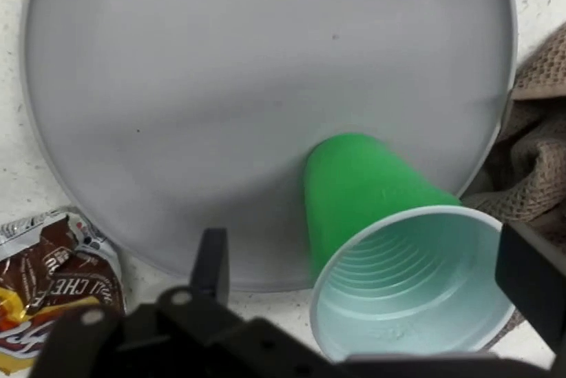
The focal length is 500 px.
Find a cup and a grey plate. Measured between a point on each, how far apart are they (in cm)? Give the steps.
Cup: at (410, 299), depth ≈ 25.3 cm
Grey plate: at (217, 54), depth ≈ 27.4 cm
Gap across the image ≈ 16.2 cm
Depth gap = 27.4 − 25.3 = 2.1 cm
Total distance = √(gap across the image² + depth gap²) = √(16.2² + 2.1²) = 16.3 cm
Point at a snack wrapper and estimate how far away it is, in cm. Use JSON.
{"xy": [42, 269], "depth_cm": 28.5}
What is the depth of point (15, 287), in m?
0.302
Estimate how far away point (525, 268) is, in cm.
14.2
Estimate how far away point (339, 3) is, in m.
0.267
